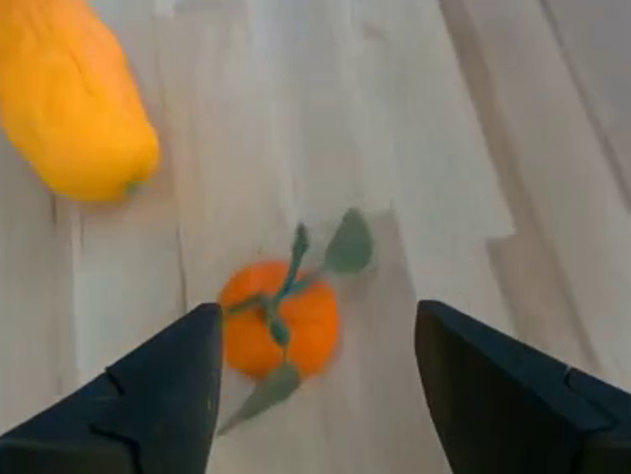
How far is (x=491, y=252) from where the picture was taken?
0.214 meters

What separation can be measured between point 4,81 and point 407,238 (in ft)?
0.548

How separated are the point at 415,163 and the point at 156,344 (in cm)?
16.5

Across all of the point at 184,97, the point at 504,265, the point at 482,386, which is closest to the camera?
the point at 482,386

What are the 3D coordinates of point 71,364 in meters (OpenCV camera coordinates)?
(-0.095, 0.049, 0.206)

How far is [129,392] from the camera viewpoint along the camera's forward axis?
0.067 m

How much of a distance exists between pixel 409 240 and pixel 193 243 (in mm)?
86

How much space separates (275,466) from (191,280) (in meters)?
0.076

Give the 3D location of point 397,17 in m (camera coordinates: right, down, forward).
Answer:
(0.037, -0.100, 0.252)

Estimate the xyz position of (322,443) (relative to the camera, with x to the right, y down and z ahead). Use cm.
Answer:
(0.2, 7.3, 19.3)

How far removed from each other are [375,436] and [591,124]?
0.152m

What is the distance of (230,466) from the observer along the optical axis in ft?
0.630

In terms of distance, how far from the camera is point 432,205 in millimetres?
221

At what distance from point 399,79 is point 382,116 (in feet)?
0.066

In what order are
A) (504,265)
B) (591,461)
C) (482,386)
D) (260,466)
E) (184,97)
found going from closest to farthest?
(591,461), (482,386), (260,466), (504,265), (184,97)

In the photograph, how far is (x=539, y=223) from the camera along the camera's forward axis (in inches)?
8.53

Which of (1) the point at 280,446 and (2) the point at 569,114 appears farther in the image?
(2) the point at 569,114

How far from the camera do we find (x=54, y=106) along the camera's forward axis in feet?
0.639

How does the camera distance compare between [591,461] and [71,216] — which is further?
[71,216]

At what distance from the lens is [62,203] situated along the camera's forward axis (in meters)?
0.228

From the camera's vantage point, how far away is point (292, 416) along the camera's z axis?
19.7 centimetres

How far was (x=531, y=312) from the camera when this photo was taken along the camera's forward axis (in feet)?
0.675

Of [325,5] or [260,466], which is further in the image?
[325,5]
